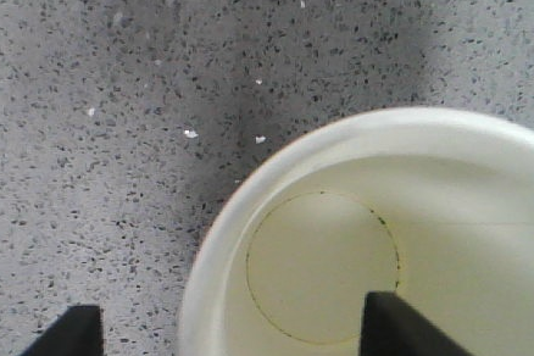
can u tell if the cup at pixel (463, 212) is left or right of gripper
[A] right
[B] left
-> [A]
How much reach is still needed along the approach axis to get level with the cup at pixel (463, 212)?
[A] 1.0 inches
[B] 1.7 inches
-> [B]
